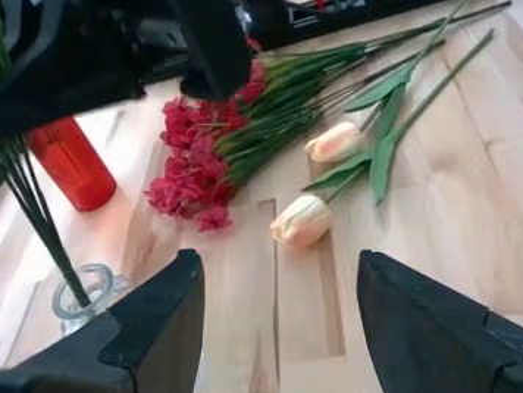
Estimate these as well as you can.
**Question:** The ribbed red vase right of the gripper? Return a boolean.
**Answer:** False

**Question:** By how much should the gripper move forward to bring its tips level with the ribbed red vase in millimeters? No need to be exact.
**Answer:** 348 millimetres.

